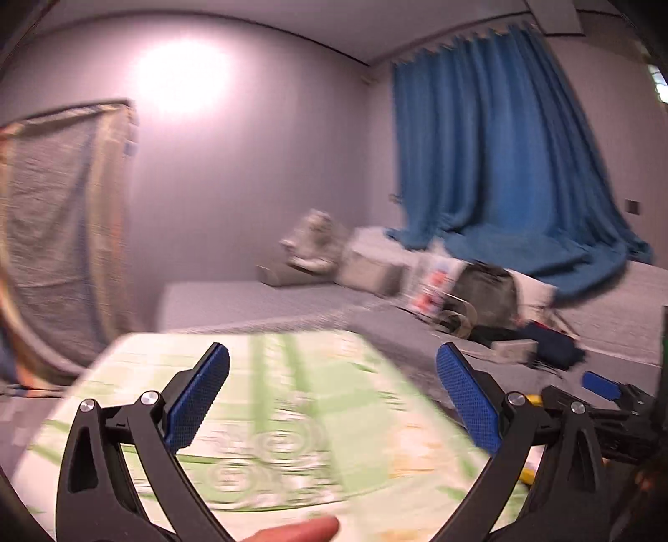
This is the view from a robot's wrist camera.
### depth from camera for the grey bed at (258, 299)
Round it. Say it as you would aloud.
one hundred forty-nine centimetres

### depth from camera for the spot at (354, 167)
Round it. Say it as you would aloud.
two hundred fifty-one centimetres

### depth from camera for the dark bag at (484, 292)
Round it. Say it as you would aloud.
one hundred nine centimetres

### depth from camera for the blue curtain at (500, 158)
Round it. Say it as you would aloud.
one hundred thirty-eight centimetres

### depth from camera for the spot at (454, 425)
Round it. Say it as you would aloud.
thirty-four centimetres

